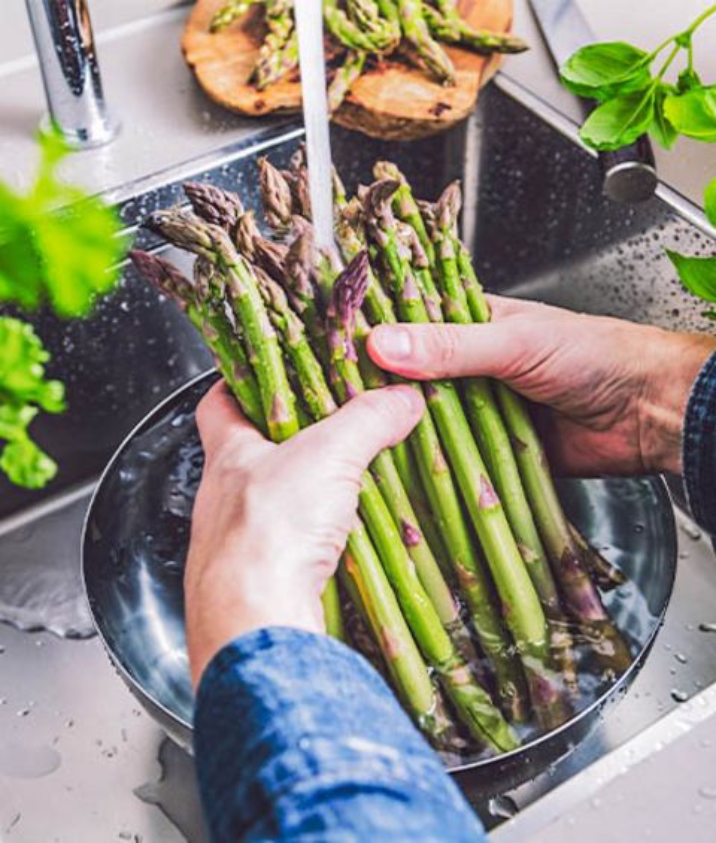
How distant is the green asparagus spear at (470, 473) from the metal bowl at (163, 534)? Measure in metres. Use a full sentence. In the real scene, the metal bowl at (163, 534) and the green asparagus spear at (470, 473) are separated by 0.134 metres, point to point.
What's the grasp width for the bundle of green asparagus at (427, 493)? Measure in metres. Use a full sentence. The bundle of green asparagus at (427, 493) is approximately 0.103 metres in width.
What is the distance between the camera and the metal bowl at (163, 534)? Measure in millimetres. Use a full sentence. From the viewpoint of this photo, the metal bowl at (163, 534) is 725 millimetres away.
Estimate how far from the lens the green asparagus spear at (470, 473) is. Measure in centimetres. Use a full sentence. The z-distance from the camera to the green asparagus spear at (470, 473) is 67.3 centimetres.
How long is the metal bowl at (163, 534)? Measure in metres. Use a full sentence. The estimate for the length of the metal bowl at (163, 534) is 0.229 metres.
